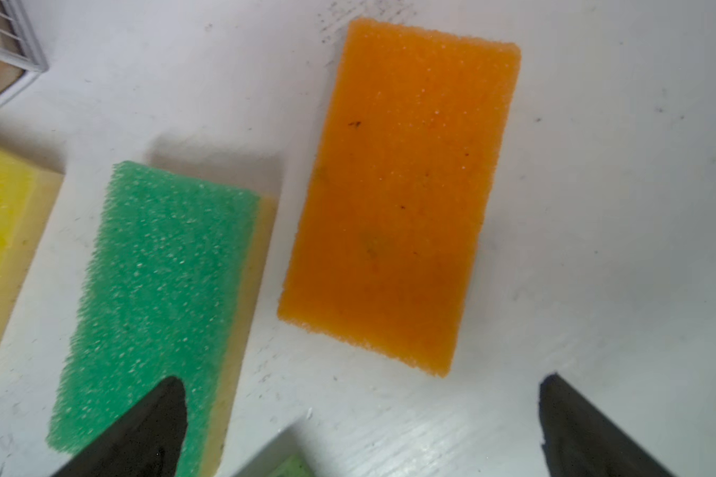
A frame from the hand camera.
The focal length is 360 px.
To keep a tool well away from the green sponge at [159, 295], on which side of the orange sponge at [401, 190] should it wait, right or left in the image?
right

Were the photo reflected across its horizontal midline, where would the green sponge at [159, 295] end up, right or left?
left

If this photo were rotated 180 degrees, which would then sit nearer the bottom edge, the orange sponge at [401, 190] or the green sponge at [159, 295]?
the orange sponge

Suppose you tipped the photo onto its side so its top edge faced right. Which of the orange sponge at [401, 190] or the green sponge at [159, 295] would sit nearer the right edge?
the orange sponge

